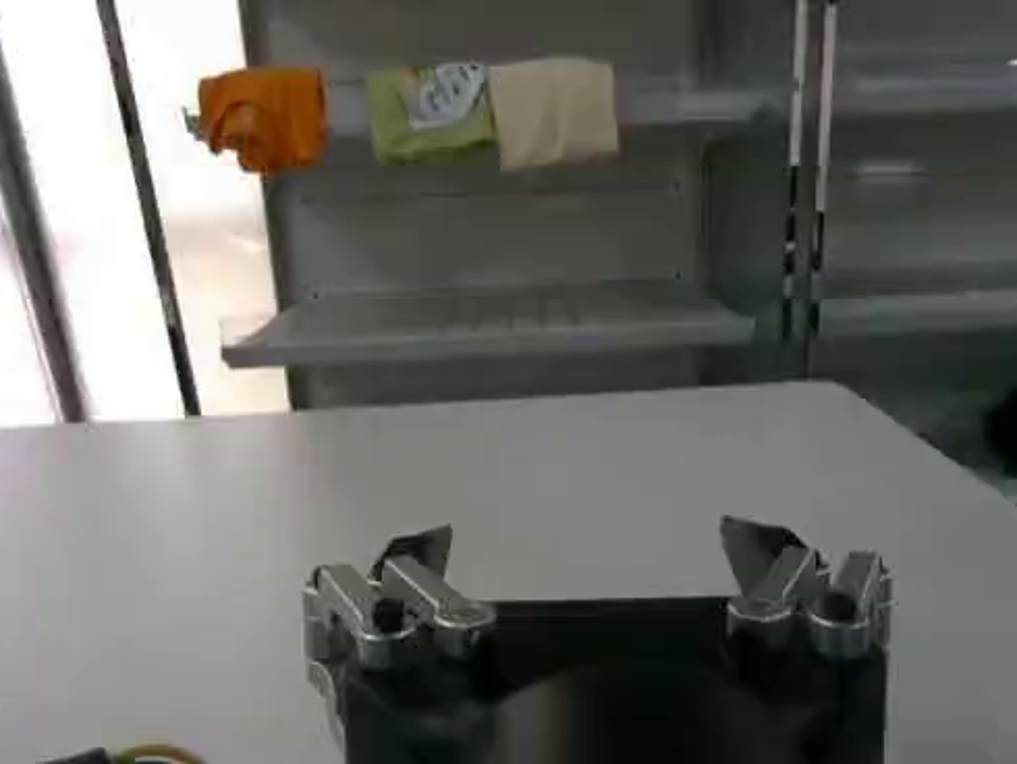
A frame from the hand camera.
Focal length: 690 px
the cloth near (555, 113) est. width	18.3 cm
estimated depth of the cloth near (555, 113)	106.3 cm
